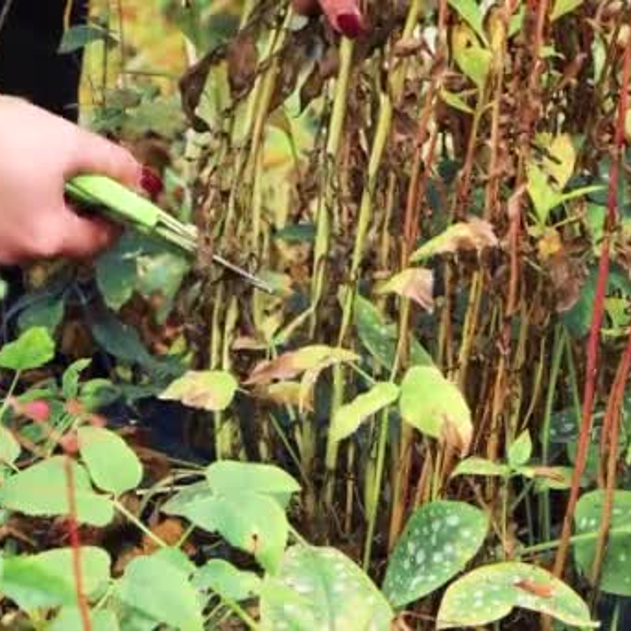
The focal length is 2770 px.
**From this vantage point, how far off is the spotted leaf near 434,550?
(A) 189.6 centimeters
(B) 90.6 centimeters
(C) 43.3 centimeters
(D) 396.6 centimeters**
A

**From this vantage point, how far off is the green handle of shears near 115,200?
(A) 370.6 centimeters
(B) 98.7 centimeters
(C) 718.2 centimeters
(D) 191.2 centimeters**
D

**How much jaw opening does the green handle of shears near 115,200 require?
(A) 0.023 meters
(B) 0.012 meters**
A

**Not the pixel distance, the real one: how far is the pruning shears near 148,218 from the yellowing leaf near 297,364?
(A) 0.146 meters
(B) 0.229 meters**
A

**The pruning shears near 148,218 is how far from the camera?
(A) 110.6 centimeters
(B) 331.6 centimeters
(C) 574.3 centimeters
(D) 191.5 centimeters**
D

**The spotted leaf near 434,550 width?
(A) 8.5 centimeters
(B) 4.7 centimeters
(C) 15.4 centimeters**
B

